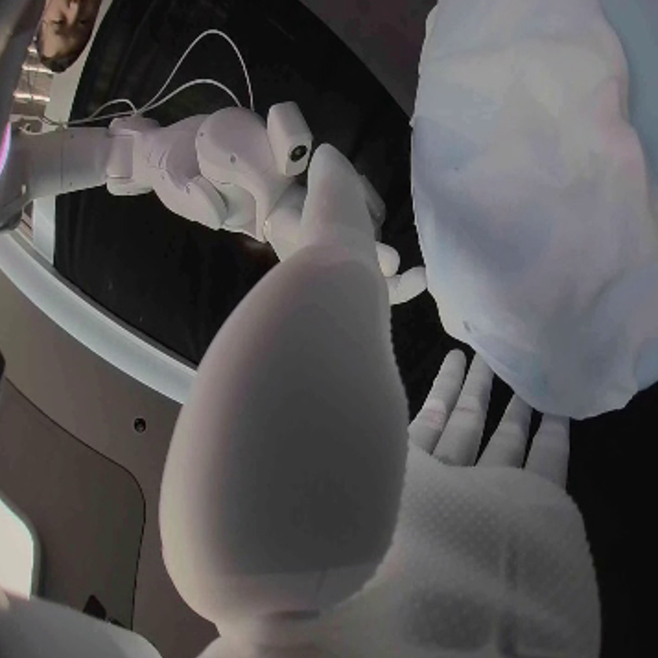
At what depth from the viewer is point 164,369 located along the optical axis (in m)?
1.546

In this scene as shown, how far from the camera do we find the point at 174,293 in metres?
1.323

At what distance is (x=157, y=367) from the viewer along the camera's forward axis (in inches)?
59.37

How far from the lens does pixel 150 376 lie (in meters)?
1.453
